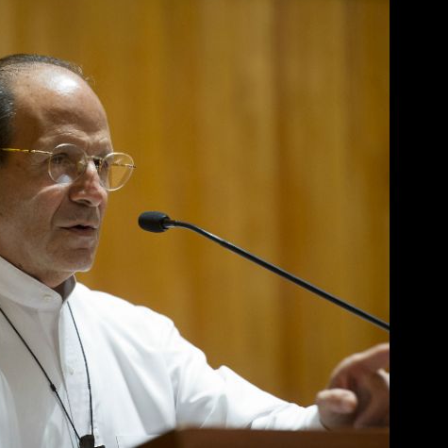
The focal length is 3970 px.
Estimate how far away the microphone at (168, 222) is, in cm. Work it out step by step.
Edges: (137, 219), (388, 324)
Real size across the view ~ 27.3 cm
Apparent size = sqrt((388 - 137)**2 + (324 - 219)**2) = 272 px
Distance = focal length * real size / apparent size = 3970 * 27.3 / 272 = 398.5 cm
